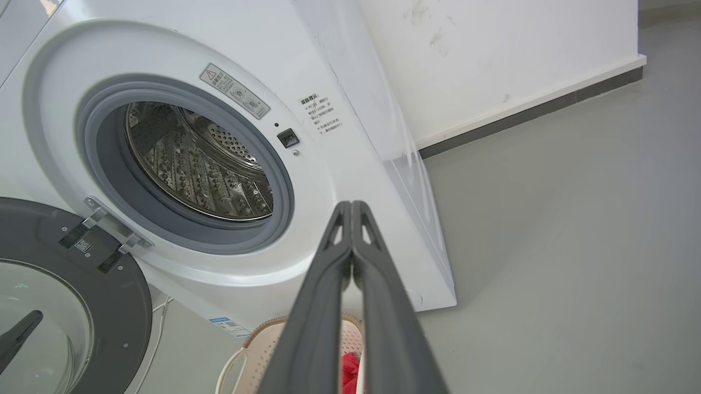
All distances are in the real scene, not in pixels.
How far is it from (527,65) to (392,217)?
0.73 m

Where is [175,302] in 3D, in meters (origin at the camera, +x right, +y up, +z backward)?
(-0.760, -0.459, -1.165)

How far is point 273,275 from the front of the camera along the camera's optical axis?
56.6cm

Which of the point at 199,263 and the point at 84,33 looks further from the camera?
the point at 199,263

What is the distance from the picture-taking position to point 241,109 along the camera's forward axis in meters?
0.34

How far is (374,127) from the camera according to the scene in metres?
0.38

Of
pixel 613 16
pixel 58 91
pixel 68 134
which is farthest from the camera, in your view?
pixel 613 16

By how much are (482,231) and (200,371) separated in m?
0.90

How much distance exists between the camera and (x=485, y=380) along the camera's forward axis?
47.3cm

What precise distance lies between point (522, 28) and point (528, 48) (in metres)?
0.06

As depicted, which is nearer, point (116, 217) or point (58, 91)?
point (58, 91)

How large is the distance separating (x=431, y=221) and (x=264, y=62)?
0.47m

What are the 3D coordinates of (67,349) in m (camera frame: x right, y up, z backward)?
(-0.496, -0.269, -0.446)

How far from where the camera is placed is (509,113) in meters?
0.88

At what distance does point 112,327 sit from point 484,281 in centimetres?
75.4

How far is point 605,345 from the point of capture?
1.386 ft

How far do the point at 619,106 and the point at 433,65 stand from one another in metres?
0.54

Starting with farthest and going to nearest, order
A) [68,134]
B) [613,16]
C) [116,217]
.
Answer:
1. [613,16]
2. [116,217]
3. [68,134]

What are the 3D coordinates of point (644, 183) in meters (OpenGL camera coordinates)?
(0.638, 0.029, -0.567)

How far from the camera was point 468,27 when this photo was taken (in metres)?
0.75

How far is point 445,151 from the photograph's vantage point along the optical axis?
1018 mm

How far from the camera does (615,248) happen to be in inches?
20.26
